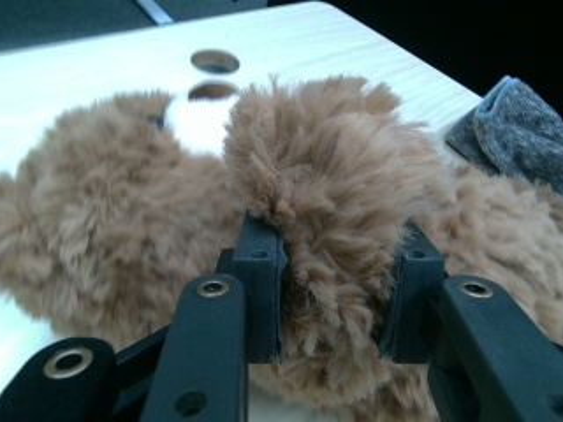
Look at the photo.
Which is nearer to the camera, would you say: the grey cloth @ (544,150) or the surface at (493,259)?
surface at (493,259)
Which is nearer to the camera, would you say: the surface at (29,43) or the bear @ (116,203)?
bear @ (116,203)
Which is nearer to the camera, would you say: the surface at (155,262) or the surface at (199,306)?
surface at (199,306)
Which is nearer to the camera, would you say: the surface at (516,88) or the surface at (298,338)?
surface at (298,338)
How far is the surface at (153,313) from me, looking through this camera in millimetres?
107
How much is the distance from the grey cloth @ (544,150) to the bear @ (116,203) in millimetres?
340
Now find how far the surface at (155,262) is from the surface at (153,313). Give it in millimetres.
15
